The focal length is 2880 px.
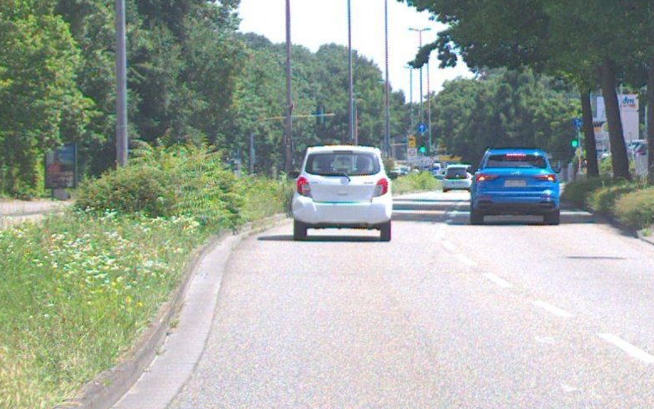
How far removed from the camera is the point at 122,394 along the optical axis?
1638 centimetres

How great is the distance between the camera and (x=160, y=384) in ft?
60.4

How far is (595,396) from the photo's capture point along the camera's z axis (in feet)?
58.2

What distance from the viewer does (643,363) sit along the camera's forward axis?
2062cm

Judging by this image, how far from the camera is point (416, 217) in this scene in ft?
150

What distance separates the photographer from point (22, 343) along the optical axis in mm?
17609

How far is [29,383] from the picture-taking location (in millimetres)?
14942

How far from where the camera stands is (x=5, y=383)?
14593 millimetres

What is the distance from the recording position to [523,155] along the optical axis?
58.7 meters
